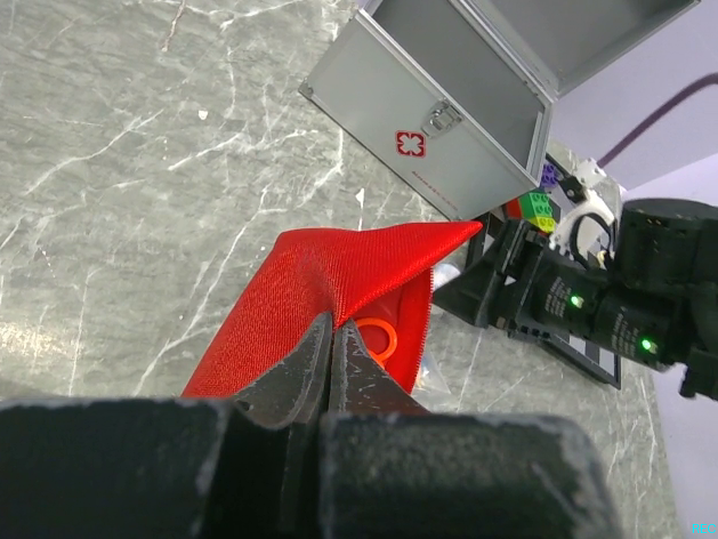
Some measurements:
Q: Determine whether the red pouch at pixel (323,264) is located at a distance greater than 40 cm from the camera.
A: No.
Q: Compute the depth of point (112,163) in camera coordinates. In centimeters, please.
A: Roughly 35 cm.
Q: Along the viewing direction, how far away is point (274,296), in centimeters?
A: Roughly 19 cm.
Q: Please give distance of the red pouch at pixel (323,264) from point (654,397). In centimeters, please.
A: Roughly 77 cm.
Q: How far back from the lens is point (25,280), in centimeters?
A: Roughly 29 cm.
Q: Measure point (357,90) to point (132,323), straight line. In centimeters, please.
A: Roughly 30 cm.
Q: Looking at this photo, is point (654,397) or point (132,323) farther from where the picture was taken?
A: Point (654,397).
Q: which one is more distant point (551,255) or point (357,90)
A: Point (357,90).
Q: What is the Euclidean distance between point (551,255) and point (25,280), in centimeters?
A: Roughly 40 cm.
